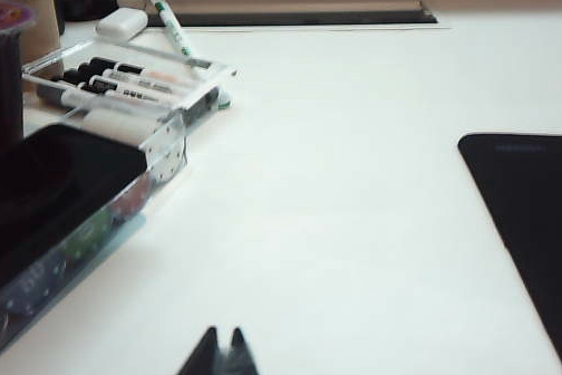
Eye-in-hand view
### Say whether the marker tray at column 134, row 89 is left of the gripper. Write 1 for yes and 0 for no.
1

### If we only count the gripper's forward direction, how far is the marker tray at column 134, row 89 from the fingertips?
Around 0.338 m to go.

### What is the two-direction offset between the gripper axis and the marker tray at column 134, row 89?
Shift 0.112 m to the left and 0.090 m down.

